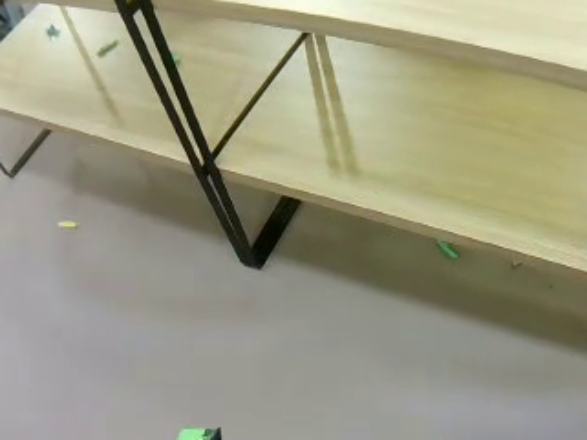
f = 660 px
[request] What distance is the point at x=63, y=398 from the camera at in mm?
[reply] Roughly 653 millimeters from the viewpoint.
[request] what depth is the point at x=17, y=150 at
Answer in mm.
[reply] Depth: 895 millimeters.
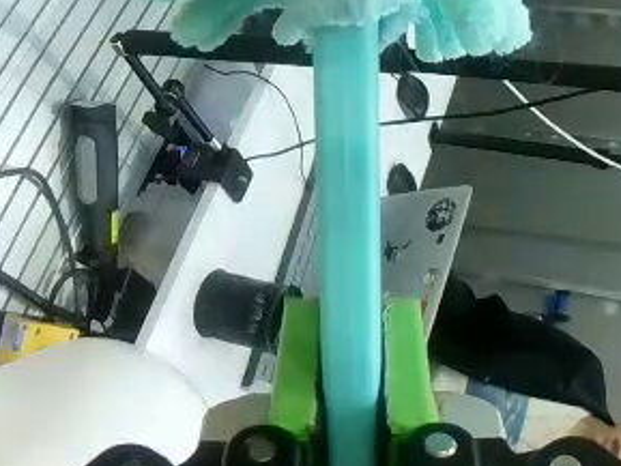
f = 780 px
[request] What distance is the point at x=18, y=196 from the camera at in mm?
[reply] Roughly 722 millimeters from the viewpoint.
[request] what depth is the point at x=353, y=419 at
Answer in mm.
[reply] Depth: 123 millimeters.
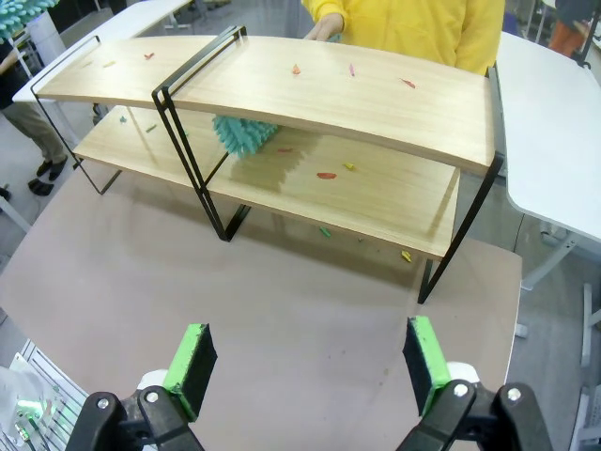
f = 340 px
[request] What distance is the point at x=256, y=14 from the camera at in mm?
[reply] Roughly 3573 millimeters from the viewpoint.
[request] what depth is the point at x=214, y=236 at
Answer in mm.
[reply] Depth: 694 millimeters.
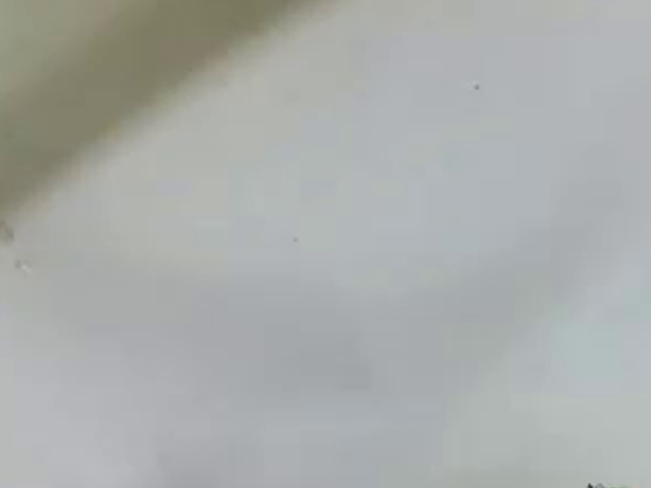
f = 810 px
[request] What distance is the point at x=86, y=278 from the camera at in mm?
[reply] Roughly 250 millimeters from the viewpoint.
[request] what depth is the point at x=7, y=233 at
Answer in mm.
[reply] Depth: 256 millimeters.
